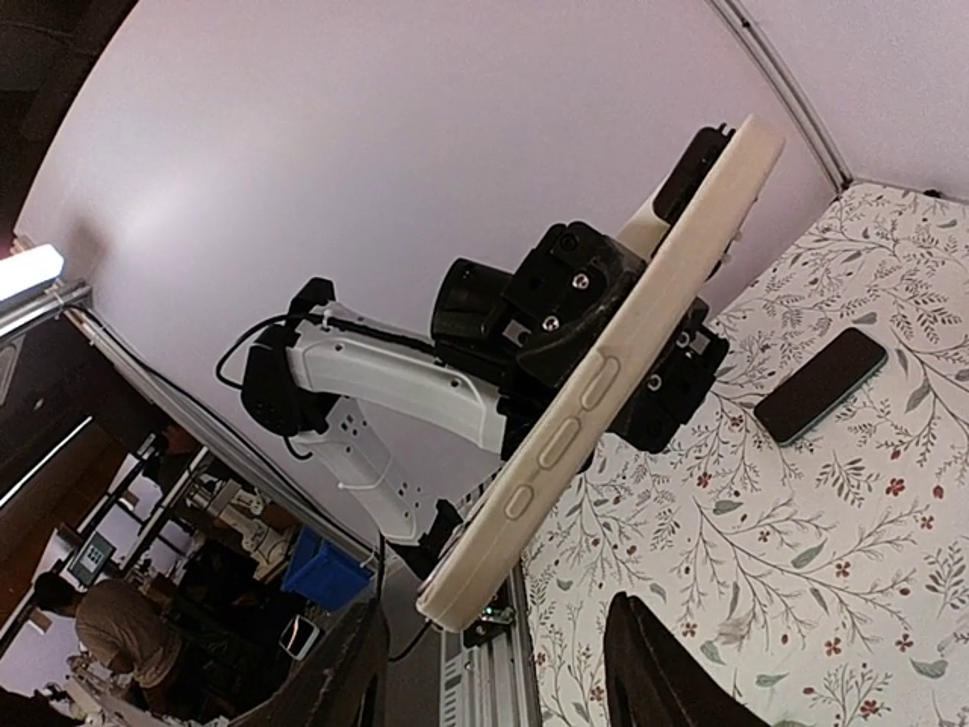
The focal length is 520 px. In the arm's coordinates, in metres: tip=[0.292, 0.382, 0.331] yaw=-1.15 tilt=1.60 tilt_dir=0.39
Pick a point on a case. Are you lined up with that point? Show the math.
Case: at (606, 379)
Where the gripper would land if lowered straight down: below the picture
Gap right in the picture ≈ 0.045 m
Gap up in the picture ≈ 0.026 m
Picture right, in the arm's axes = (cos(yaw), sin(yaw)) = (cos(-1.15), sin(-1.15)) = (0.408, -0.913)
Picture up, in the arm's axes = (-sin(yaw), cos(yaw)) = (0.913, 0.408)
Move = gap right * picture right + gap up * picture up = 0.045 * (0.408, -0.913) + 0.026 * (0.913, 0.408) = (0.042, -0.030) m
Goal = tip + move = (0.292, 0.382) + (0.042, -0.030) = (0.334, 0.352) m
Distance to move = sqrt(0.042^2 + (-0.030)^2) = 0.052 m
Lined up (within 0.02 m)? 0.052 >= 0.02, so no
